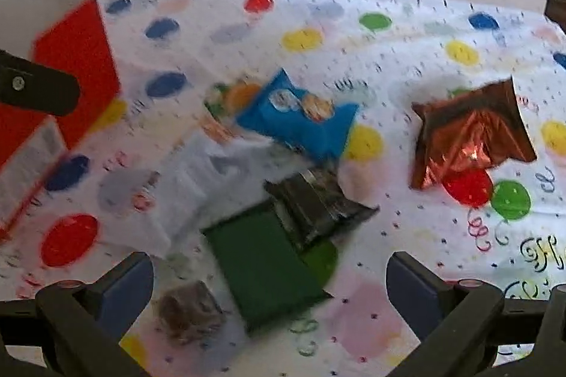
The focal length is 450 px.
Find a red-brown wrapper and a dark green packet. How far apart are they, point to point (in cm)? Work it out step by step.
Red-brown wrapper: pixel (476, 129), depth ≈ 28.6 cm
Dark green packet: pixel (273, 286), depth ≈ 25.2 cm
Gap across the image ≈ 16.9 cm
Depth gap = 28.6 - 25.2 = 3.4 cm
Total distance = √(gap across the image² + depth gap²) = √(16.9² + 3.4²) = 17.2 cm
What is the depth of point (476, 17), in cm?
50.3
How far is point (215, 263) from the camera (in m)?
0.274
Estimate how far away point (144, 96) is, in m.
0.417
